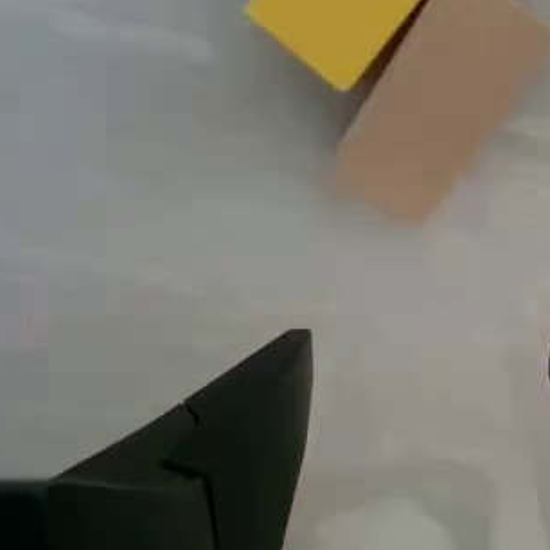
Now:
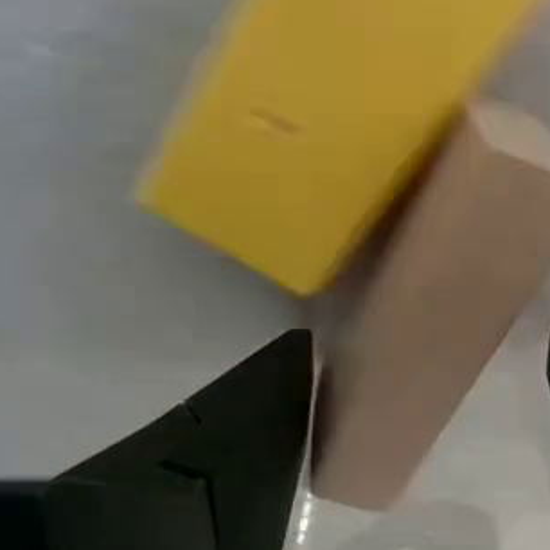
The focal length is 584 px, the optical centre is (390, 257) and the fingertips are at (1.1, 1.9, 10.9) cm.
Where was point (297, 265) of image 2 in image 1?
[341, 66]
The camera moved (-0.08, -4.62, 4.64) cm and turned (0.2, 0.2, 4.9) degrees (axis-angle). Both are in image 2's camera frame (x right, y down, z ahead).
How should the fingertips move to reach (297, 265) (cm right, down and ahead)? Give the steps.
In image 1: (341, 66)
Lens distortion: small
Without the rotation = (341, 66) rotated by (-0.2, -0.2, -4.9) degrees = (323, 73)
Parallax in y = 73 - 265 = -192 px
Pixels from centre = 73 - 257 = -184 px
Depth = (focal length · move down - pixels from centre · move ahead) / parallax = (584 · (-4.62) - (-184) · 4.64) / (-192) = (-2698.08 - (-853.76)) / (-192) = -1844.32 / (-192) = 9.6 cm
Right of the camera = (x - centre x) · depth / focal length = (297 - 390) · 9.6 / 584 = -1.5 cm
Down from the camera = (y - centre y) · depth / focal length = (265 - 257) · 9.6 / 584 = 0.1 cm
From the fingertips = (right, down, depth) - fingertips = (-1.5, 0.1, 9.6) - (1.1, 1.9, 10.9) = (-2.6, -1.8, -1.3) cm
Is that point where the fingertips would close? no
